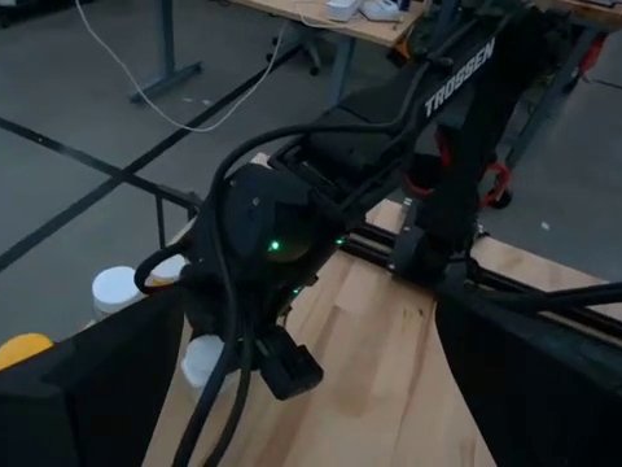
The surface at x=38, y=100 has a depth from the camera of 2.45 m.
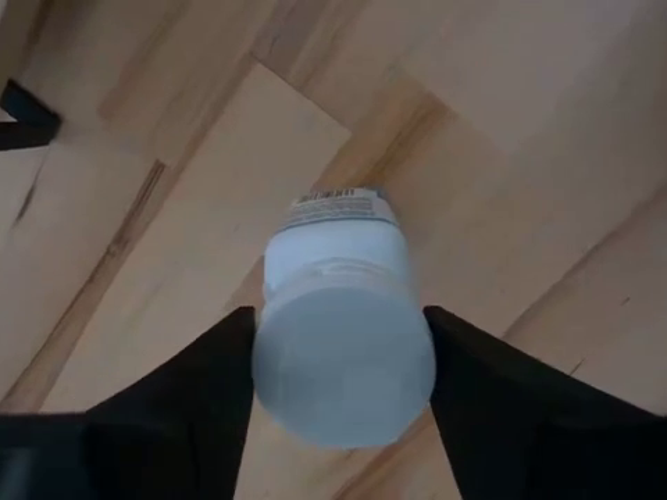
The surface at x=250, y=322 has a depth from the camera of 0.09 m.
